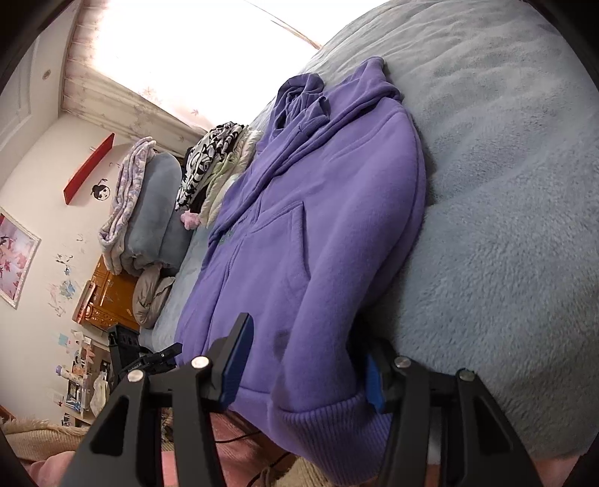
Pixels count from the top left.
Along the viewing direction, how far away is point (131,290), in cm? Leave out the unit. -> 115.1
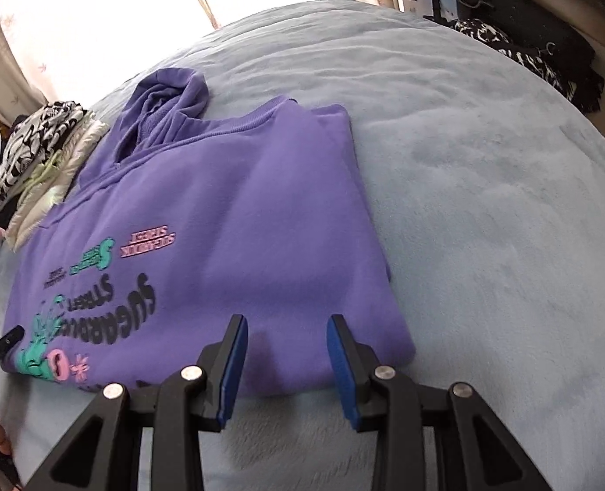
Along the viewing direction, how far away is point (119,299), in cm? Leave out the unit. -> 15.1
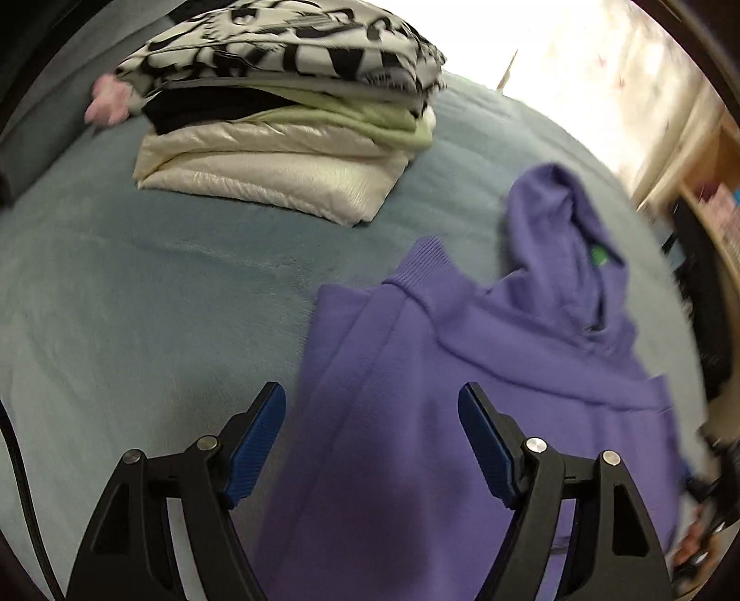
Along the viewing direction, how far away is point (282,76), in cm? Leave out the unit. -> 14.8
